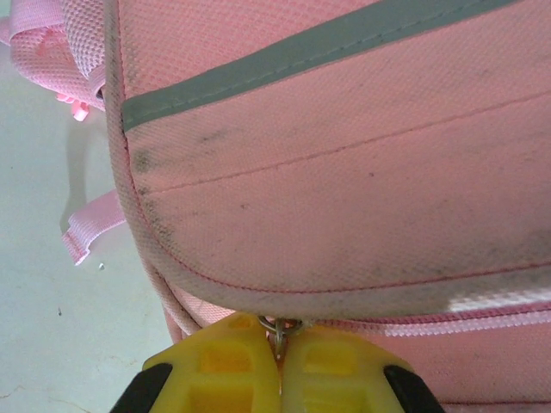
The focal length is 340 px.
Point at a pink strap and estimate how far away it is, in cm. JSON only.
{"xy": [102, 214], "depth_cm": 24.4}
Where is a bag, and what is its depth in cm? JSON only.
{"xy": [333, 163], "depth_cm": 8.1}
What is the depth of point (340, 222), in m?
0.076
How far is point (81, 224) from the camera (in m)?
0.249
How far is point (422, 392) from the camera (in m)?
0.056
